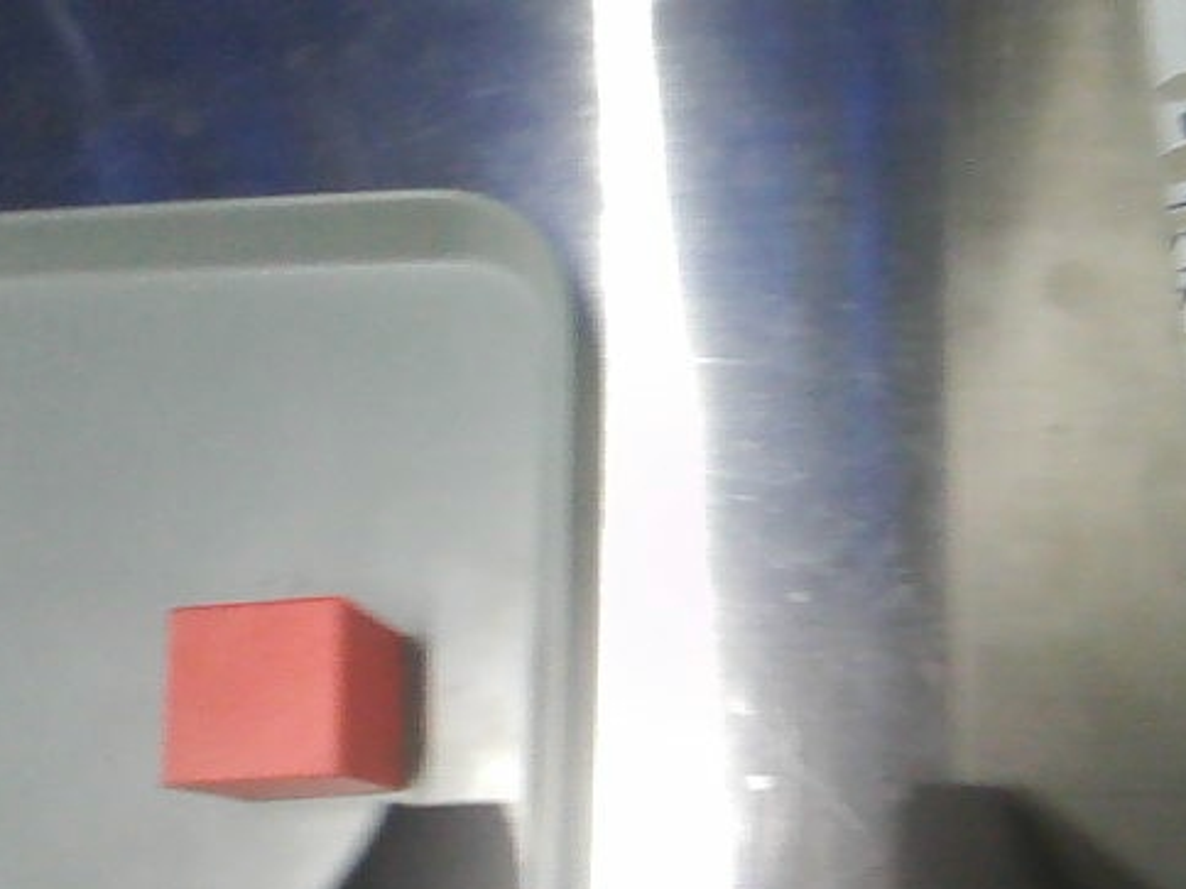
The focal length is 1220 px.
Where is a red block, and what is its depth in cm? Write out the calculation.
Location: (285, 704)
Edge pixels: (167, 697), (405, 697)
Apparent size = 405 - 167 = 238 px
Real size ~ 4.8 cm
Depth = focal length * real size / apparent size = 1220 * 4.8 / 238 = 24.6 cm
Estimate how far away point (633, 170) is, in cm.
30.8
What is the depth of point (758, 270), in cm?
29.7
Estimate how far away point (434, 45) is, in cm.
32.4
